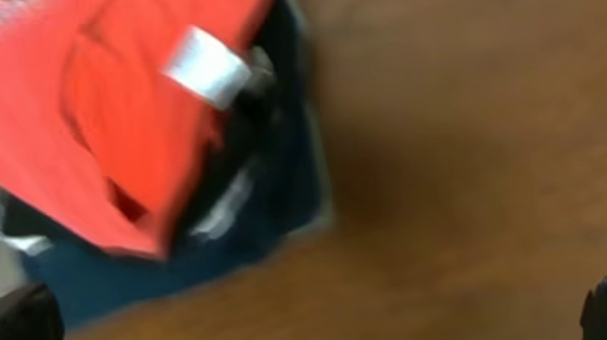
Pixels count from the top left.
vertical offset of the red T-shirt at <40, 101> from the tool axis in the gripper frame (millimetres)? down by 58 mm
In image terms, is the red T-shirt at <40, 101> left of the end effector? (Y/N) Y
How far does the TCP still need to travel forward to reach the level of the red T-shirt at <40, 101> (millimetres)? approx. 208 mm
